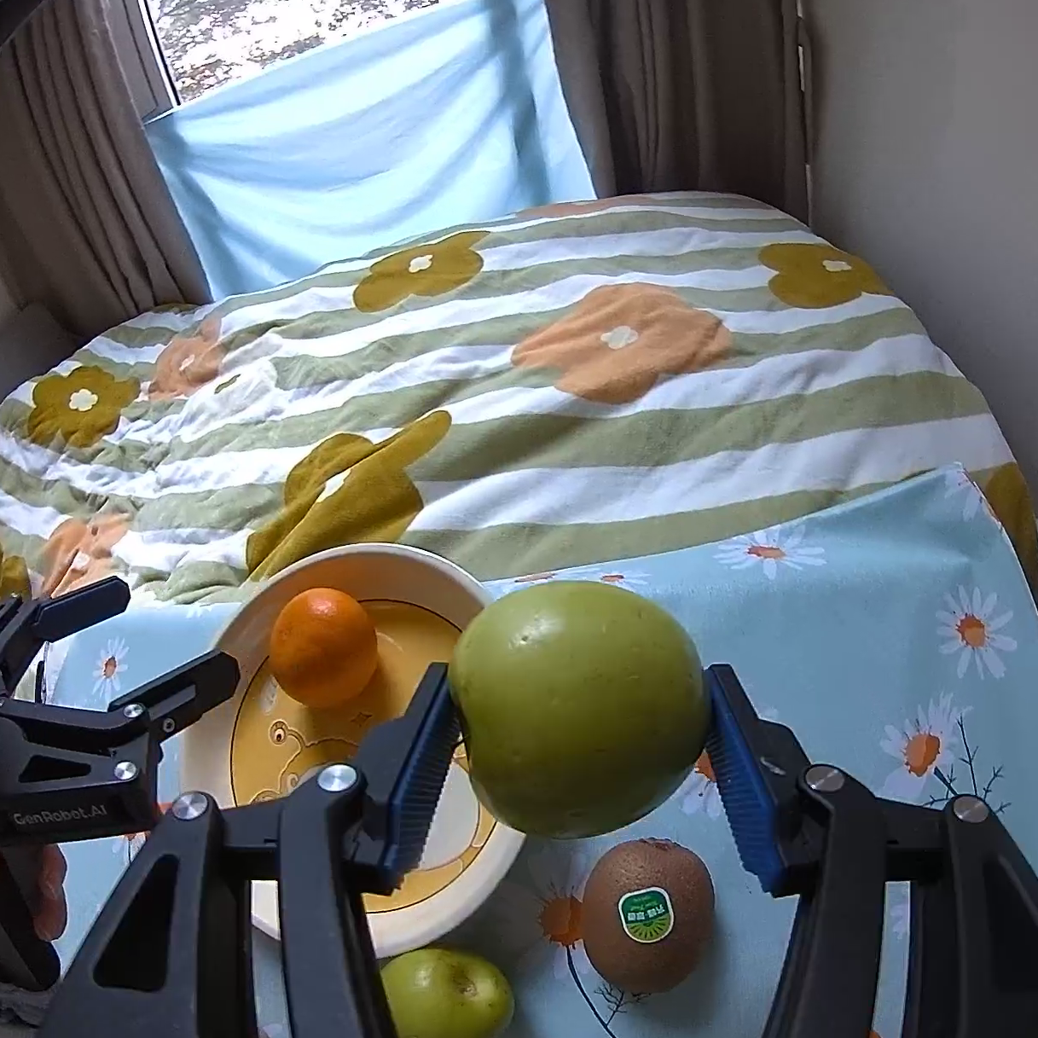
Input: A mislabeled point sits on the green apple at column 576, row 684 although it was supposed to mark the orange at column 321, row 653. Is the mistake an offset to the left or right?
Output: right
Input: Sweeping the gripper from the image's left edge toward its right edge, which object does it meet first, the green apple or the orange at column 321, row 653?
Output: the orange
